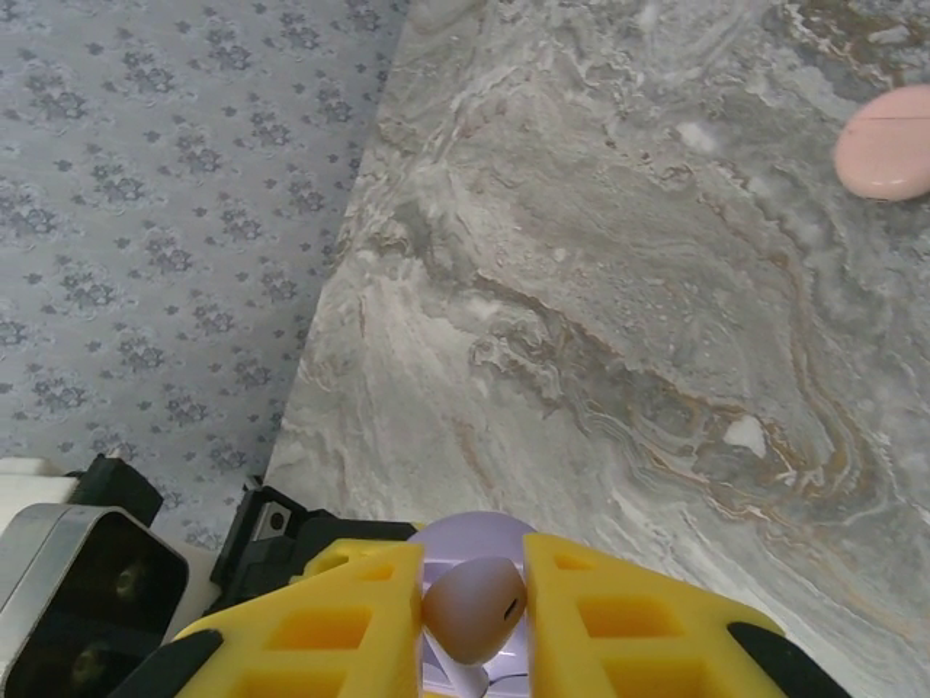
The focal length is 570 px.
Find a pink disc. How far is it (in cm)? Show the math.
Location: (890, 141)
Opposite edges: (881, 95), (881, 199)
Size in the image = 199 − 95 = 104 px
Actual size ≈ 4.7 cm
Distance = focal length × actual size / size in the image = 570 × 4.7 / 104 = 25.8 cm
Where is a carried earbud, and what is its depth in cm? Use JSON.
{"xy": [468, 599], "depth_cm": 8.5}
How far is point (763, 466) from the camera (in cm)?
27.5
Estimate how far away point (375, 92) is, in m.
0.711
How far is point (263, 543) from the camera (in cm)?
20.0
